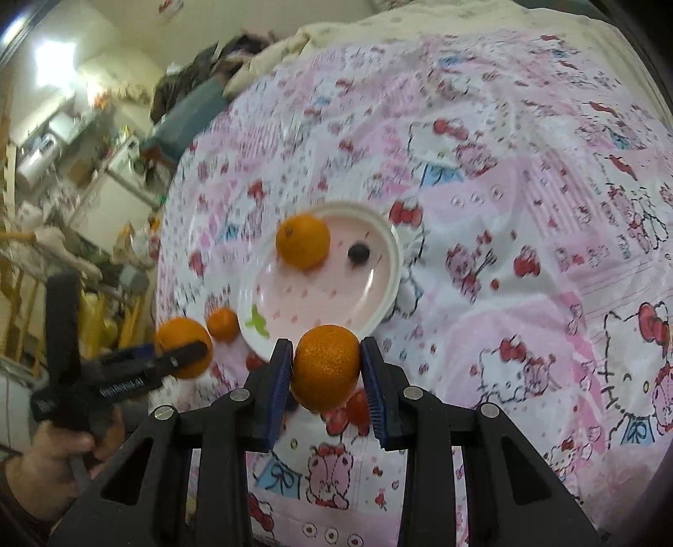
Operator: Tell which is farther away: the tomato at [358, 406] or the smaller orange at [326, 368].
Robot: The tomato
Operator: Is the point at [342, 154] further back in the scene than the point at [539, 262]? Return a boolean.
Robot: True
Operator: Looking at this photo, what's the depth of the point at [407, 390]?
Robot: About 3.1 inches
